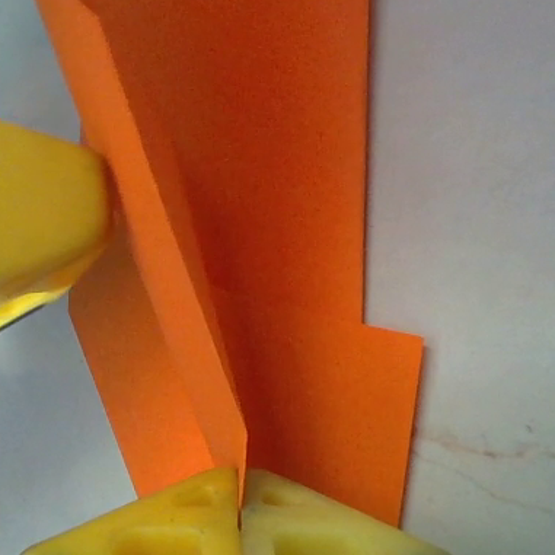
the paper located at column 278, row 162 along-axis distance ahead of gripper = 3 centimetres.
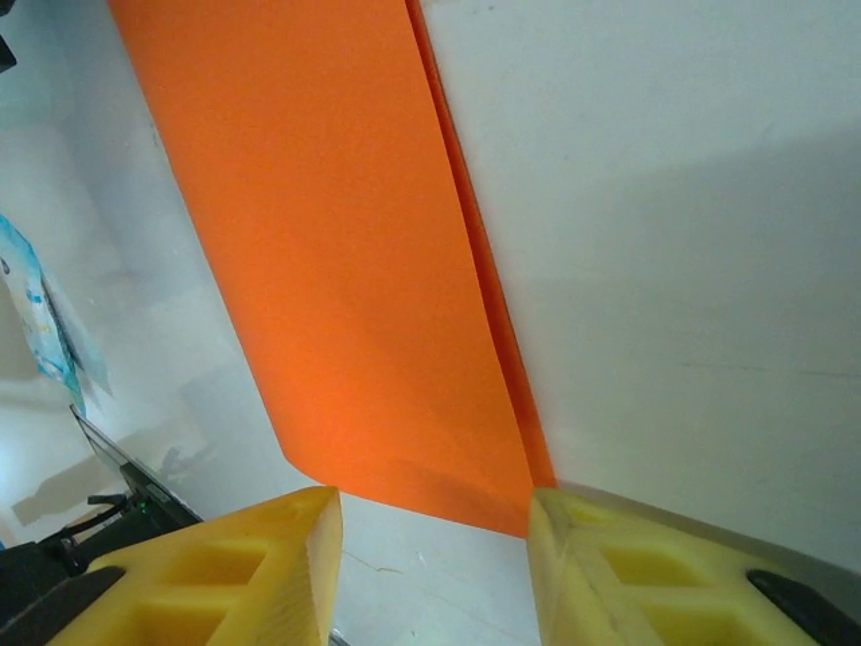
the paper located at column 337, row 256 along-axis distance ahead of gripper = 4 centimetres.
